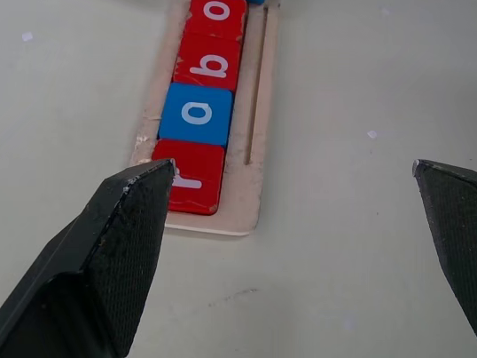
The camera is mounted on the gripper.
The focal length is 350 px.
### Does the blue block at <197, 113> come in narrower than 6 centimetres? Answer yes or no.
yes

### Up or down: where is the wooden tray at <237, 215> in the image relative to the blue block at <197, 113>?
down

